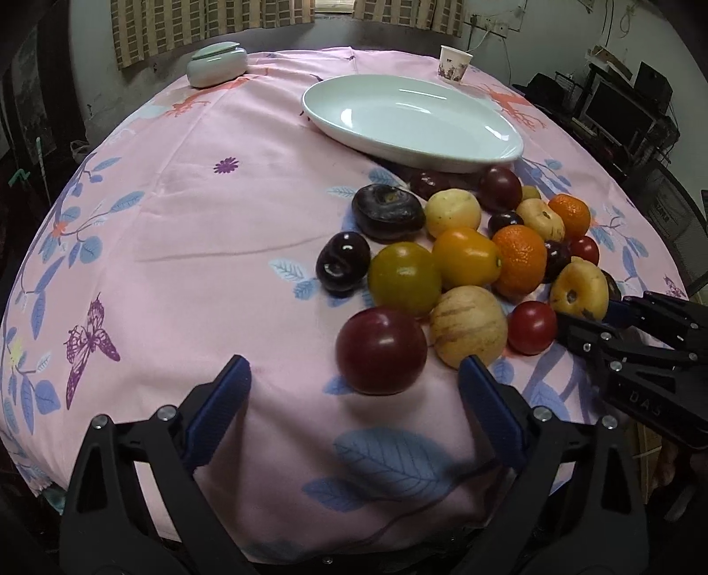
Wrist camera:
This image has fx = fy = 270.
**With equal real widths, which would appear wider in the image: the paper cup or the dark red fruit located at (382, 346)?**
The dark red fruit

**Leaving out the nearer of the dark red fruit located at (382, 346) and the paper cup to the camera, is the dark red fruit located at (382, 346) the one left?**
No

**Splitting the image down the middle, would the right piece hold more or less of the pink patterned cloth located at (173, 258) than the left piece?**
Less

